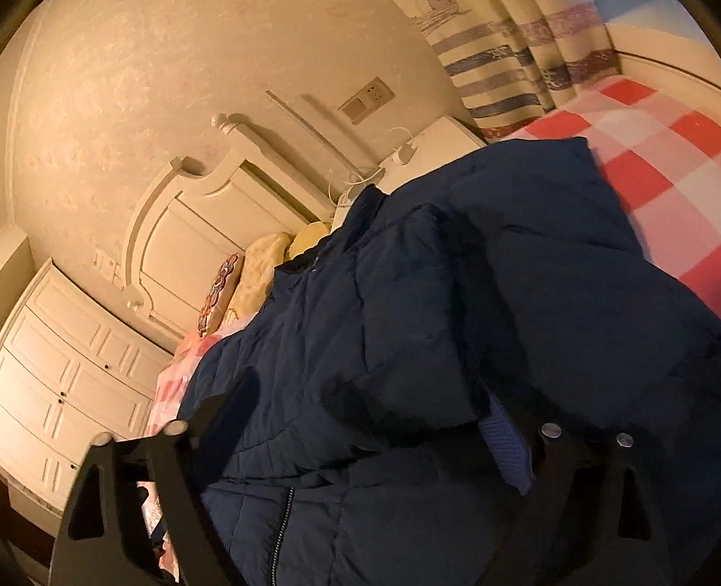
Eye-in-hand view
What's the as-the-crow-flies distance from the spot at pixel <160, 191> to the spot at pixel <542, 79>? Give it in mm.
1333
What distance is the spot at pixel <160, 191> from the camera at? Give it in mm.
959
Which of these is closer to the viewer: the spot at pixel <542, 79> or the spot at pixel <217, 435>?
spot at pixel <217, 435>
Give the depth of the spot at pixel <465, 365> relative to the camera. Give it in mm.
101
How far does the spot at pixel <212, 318> lie from the point of view of this shot? Give it in mm.
928
Which has more distance from the camera: the spot at pixel <529, 369> or the spot at pixel <301, 224>?
spot at pixel <301, 224>
